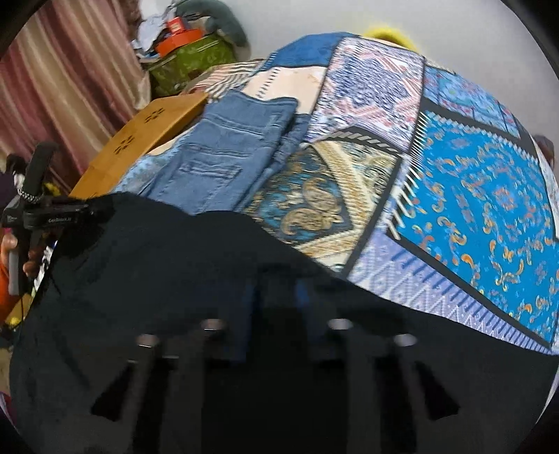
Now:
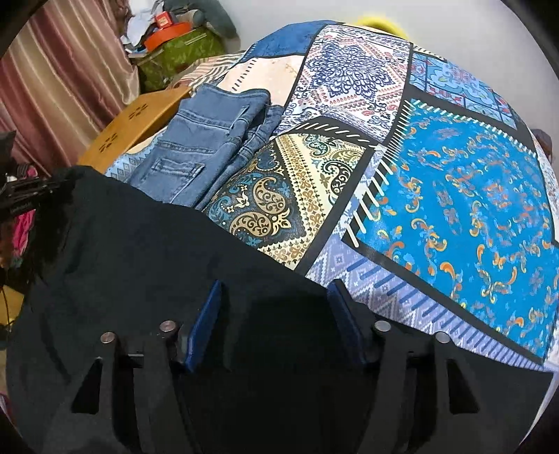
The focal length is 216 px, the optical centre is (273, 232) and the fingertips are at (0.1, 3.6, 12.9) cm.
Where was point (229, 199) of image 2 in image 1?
[280, 196]
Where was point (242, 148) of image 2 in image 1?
[276, 152]
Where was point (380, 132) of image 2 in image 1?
[402, 142]
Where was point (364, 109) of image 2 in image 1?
[384, 120]
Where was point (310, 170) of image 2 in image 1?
[353, 173]
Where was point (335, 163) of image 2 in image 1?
[373, 169]
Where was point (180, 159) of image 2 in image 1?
[211, 161]
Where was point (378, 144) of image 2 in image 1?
[403, 153]
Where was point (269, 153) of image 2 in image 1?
[310, 157]
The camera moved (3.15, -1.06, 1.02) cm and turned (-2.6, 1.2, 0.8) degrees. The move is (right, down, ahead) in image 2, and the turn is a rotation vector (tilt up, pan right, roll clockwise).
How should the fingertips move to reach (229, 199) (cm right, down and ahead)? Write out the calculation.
Match in image 1: (280, 196)
Lens distortion: small
Without the rotation = (280, 196) rotated by (2.6, -1.2, -0.8) degrees = (275, 186)
Parallax in x = 275 - 229 = 46 px
Pixels from centre = 275 - 273 = 2 px
Depth = (focal length * move right - pixels from centre * move ahead) / parallax = (216 * 3.15 - 2 * 1.02) / 46 = (680.4 - 2.04) / 46 = 678.36 / 46 = 14.7 cm
Right of the camera = (x - centre x) * depth / focal length = (229 - 273) * 14.7 / 216 = -3.0 cm
Down from the camera = (y - centre y) * depth / focal length = (199 - 232) * 14.7 / 216 = -2.2 cm
From the fingertips = (right, down, depth) - fingertips = (-3.0, -2.2, 14.7) - (0.1, 3.6, 12.9) = (-3.1, -5.8, 1.8) cm
Would the fingertips close on that exact spot? no
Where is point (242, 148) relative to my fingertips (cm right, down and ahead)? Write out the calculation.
Match in image 1: (276, 152)
Lens distortion: too large to triangulate
Depth by eye ~ 21.5 cm
Right of the camera ~ -3.3 cm
Down from the camera ~ -8.9 cm
From the fingertips = (right, down, depth) - fingertips = (-3.3, -8.9, 21.5) - (0.1, 3.6, 12.9) = (-3.4, -12.5, 8.6) cm
Would the fingertips close on that exact spot? no
